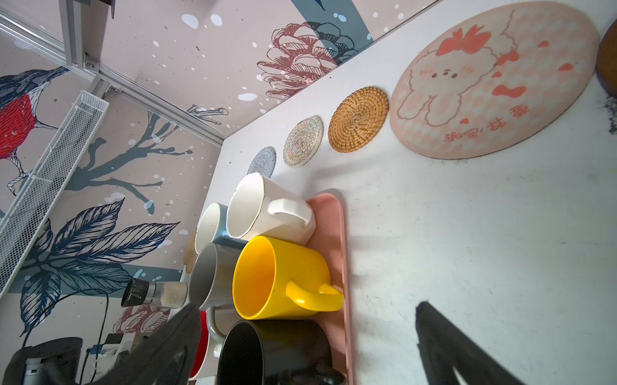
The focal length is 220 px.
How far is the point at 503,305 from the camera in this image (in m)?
0.168

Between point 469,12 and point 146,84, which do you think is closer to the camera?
point 469,12

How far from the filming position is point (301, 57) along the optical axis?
482 millimetres

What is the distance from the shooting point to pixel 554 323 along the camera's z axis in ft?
0.489

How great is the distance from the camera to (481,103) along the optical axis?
0.225 metres

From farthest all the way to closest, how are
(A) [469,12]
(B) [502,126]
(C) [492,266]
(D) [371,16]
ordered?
(D) [371,16] → (A) [469,12] → (B) [502,126] → (C) [492,266]

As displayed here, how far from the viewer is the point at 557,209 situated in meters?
0.166

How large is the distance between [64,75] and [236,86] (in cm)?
45.2

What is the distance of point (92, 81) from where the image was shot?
0.602 m

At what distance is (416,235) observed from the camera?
0.754ft

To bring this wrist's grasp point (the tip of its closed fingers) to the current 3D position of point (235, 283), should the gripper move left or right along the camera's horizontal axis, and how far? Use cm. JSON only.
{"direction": "left", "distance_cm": 8.4}

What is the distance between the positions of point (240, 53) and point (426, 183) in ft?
1.612

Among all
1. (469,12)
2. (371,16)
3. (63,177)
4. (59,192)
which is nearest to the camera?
(469,12)

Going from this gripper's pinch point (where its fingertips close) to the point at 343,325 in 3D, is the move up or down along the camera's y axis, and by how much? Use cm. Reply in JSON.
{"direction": "down", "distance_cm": 9.5}

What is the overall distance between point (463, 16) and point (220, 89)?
1.879ft

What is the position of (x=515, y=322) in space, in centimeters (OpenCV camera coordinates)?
(15.5, 9.4, 16.1)

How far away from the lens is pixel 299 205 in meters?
0.241

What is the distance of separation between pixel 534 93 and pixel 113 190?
88.2 centimetres

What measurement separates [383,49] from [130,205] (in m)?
0.763

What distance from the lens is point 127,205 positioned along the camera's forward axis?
640 millimetres

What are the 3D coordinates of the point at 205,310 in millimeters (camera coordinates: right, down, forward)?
(-129, 143, 271)

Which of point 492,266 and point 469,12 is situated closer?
point 492,266

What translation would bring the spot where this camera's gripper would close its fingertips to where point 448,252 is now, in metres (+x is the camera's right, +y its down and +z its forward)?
(0.134, 0.006, 0.111)

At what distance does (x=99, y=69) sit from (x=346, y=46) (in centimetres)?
68.1

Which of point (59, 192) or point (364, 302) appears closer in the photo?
point (364, 302)

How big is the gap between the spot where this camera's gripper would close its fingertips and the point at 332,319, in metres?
0.192

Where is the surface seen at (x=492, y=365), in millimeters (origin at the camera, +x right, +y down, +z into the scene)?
(53, 47, 61)
